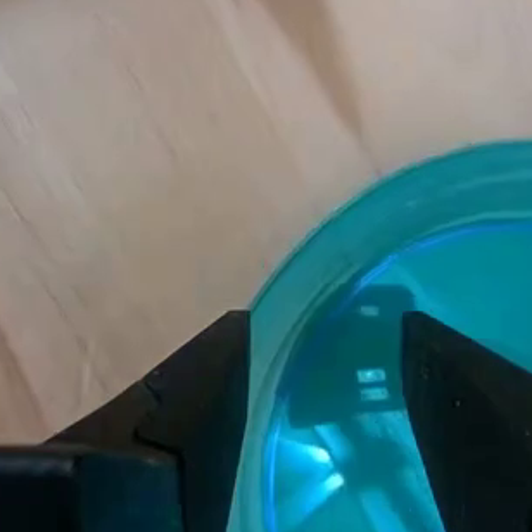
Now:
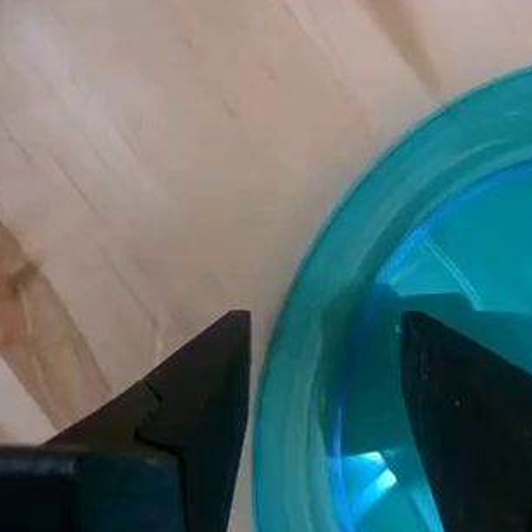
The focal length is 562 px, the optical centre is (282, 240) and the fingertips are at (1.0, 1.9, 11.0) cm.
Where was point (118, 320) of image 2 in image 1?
[50, 343]
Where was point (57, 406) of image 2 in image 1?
out of view
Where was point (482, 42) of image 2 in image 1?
[417, 116]
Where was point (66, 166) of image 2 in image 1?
[11, 193]
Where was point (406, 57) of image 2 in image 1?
[346, 123]
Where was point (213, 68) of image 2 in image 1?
[160, 112]
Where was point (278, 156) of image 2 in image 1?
[218, 203]
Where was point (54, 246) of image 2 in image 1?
out of view
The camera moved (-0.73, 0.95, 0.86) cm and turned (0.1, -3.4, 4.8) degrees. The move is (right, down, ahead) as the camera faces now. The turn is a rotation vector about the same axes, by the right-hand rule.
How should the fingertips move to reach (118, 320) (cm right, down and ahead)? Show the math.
Match in image 1: (50, 343)
Lens distortion: small
With the camera's turn undone = (50, 343) rotated by (-0.1, 3.4, -4.8) degrees = (97, 359)
Shift in y = 359 - 320 = 39 px
Pixels from centre = 359 - 240 = 119 px
Depth = (focal length * move down - pixels from centre * move ahead) / shift = (562 * 0.95 - 119 * 0.86) / 39 = (533.9 - 102.34) / 39 = 431.56 / 39 = 11.1 cm
Right of the camera = (x - centre x) * depth / focal length = (118 - 282) * 11.1 / 562 = -3.2 cm
Down from the camera = (y - centre y) * depth / focal length = (320 - 240) * 11.1 / 562 = 1.6 cm
From the fingertips = (right, down, depth) - fingertips = (-3.2, 1.6, 11.1) - (1.0, 1.9, 11.0) = (-4.2, -0.3, 0.1) cm
Would closing now pinch that exact spot? maybe
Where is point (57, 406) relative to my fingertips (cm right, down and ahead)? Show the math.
Match in image 1: out of view, so can't triangulate
Depth by eye ~ 10.9 cm
Right of the camera = (x - centre x) * depth / focal length = (57 - 282) * 10.9 / 562 = -4.4 cm
Down from the camera = (y - centre y) * depth / focal length = (406 - 240) * 10.9 / 562 = 3.2 cm
From the fingertips = (right, down, depth) - fingertips = (-4.4, 3.2, 10.9) - (1.0, 1.9, 11.0) = (-5.4, 1.3, -0.1) cm
Would closing now pinch that exact spot? no
